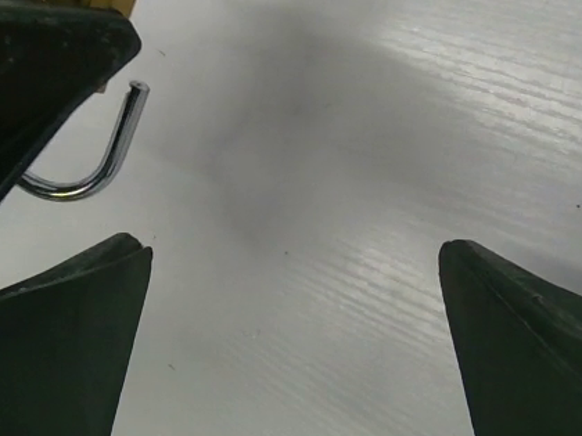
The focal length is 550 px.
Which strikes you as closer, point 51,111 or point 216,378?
point 51,111

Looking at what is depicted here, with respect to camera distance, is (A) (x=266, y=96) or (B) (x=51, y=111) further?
(A) (x=266, y=96)

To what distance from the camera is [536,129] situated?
0.197m

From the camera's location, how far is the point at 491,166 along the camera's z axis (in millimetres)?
207

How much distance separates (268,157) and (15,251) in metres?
0.211

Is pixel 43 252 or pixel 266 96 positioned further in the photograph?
pixel 43 252

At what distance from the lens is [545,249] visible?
0.651ft

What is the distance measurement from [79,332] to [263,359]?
168 mm

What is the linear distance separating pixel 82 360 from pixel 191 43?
209 millimetres

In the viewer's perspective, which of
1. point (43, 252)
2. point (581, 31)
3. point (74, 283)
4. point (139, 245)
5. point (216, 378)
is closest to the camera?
point (74, 283)

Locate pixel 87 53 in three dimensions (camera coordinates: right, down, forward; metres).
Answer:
(-0.056, -0.046, 0.148)

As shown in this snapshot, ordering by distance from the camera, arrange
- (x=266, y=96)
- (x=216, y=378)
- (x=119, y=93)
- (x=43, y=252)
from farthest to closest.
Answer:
(x=43, y=252) → (x=119, y=93) → (x=216, y=378) → (x=266, y=96)

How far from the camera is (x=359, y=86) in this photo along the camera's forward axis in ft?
0.763

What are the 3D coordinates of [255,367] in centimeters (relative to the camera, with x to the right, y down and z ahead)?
(-1.7, 7.2, 26.9)

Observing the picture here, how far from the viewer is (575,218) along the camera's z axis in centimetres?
19.2

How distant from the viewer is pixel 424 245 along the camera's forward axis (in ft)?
0.728

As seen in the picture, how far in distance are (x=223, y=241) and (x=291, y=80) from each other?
0.087m

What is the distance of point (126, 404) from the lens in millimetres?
318

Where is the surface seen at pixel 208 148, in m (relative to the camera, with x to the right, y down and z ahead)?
(-0.042, -0.036, 0.278)

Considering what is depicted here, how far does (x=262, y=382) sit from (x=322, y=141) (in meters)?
0.119

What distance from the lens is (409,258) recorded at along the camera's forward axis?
22.5cm

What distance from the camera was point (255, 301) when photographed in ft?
0.877

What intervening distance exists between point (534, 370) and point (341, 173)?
155 millimetres
